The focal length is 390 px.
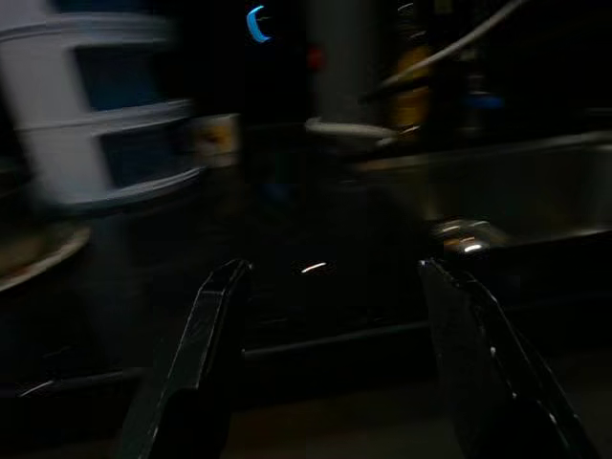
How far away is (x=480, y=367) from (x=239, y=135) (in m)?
0.648

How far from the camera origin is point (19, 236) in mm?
351

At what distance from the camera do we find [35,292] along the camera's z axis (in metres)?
0.295

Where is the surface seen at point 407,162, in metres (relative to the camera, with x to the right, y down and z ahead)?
(0.169, -0.106, 0.667)

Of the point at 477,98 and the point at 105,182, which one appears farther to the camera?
the point at 477,98

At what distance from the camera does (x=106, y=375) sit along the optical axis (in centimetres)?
20.0

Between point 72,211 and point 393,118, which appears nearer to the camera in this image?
point 72,211

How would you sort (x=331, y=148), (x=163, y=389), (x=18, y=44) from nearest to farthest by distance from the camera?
1. (x=163, y=389)
2. (x=18, y=44)
3. (x=331, y=148)

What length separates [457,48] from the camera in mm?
597

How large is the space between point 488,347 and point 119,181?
0.544m

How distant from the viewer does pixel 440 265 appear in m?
0.097

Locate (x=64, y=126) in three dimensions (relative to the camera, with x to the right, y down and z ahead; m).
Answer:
(-0.298, -0.118, 0.476)

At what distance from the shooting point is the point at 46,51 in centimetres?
44.7

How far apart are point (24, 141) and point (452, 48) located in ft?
2.036

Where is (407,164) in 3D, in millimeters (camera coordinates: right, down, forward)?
(169, -101, 666)

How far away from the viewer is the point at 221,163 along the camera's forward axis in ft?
2.160

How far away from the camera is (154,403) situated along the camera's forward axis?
0.206 ft

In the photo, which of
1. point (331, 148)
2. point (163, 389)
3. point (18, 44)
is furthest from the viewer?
point (331, 148)

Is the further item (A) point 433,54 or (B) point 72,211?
(A) point 433,54

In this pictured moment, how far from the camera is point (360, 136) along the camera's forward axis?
2.016 ft

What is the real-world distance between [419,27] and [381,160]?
227 mm

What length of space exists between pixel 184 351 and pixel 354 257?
8.63 inches

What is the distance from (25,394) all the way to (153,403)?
188mm
